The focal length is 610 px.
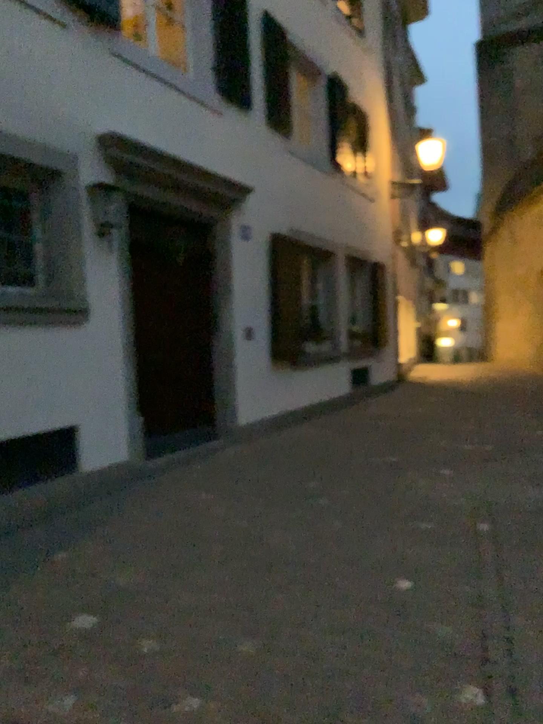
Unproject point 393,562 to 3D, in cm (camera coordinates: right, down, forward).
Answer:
(68, 115, 337)

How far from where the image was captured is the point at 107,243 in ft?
15.5

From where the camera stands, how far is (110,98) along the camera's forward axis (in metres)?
4.73

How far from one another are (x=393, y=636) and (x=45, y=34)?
429cm

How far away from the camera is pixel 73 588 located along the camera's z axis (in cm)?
311

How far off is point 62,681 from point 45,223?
3.13 meters

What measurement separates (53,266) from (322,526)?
8.63 feet

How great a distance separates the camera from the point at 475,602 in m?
2.90

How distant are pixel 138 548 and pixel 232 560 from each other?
59 cm

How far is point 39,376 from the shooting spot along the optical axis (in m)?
4.26

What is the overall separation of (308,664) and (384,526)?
1663 mm

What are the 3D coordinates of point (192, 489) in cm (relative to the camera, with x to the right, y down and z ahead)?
(-61, 106, 478)

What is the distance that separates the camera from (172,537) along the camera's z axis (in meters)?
3.76

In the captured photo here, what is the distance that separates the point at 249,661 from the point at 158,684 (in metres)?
0.36

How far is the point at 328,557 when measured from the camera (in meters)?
3.45

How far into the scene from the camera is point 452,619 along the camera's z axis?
2.74 metres

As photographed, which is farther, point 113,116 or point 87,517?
point 113,116

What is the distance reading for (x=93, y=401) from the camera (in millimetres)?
4641

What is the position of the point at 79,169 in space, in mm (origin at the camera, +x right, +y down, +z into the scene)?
(-1416, -1366, 4535)
